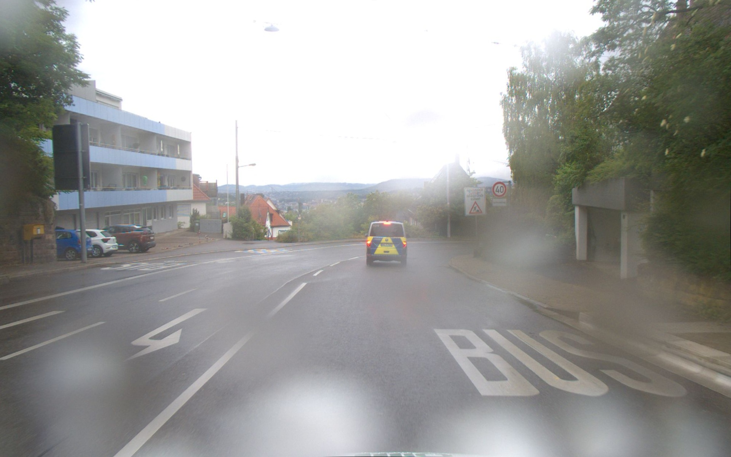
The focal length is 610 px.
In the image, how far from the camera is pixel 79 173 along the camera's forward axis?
2440 cm

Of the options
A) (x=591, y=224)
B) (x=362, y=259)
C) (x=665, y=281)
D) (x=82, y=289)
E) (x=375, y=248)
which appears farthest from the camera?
(x=362, y=259)

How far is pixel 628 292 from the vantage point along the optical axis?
545 inches

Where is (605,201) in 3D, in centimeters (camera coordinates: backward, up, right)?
(-1879, 68, 714)

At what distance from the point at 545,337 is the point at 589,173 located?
12.3 m

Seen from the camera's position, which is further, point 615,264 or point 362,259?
point 362,259

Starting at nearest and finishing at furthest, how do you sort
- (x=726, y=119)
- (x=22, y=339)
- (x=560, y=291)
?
1. (x=22, y=339)
2. (x=726, y=119)
3. (x=560, y=291)

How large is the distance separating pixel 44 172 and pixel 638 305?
21778 millimetres

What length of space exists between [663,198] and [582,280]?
16.3 feet

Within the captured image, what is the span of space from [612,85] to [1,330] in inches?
436

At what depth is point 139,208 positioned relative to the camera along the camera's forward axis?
170 feet

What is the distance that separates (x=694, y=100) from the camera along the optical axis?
9160mm

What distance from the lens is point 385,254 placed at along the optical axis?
88.0ft

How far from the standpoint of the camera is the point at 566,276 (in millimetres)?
18483

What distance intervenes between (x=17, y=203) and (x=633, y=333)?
2262cm

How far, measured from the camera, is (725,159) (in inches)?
382

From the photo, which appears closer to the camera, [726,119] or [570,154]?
[726,119]

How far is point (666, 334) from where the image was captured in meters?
7.96

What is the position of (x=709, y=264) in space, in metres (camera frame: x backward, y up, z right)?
(-10.40, -0.64, 5.71)

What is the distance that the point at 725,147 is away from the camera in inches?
378

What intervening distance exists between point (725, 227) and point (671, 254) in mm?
2057

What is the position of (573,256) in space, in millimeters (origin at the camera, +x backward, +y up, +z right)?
(-22331, -1078, 7343)

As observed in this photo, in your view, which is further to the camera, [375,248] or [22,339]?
[375,248]
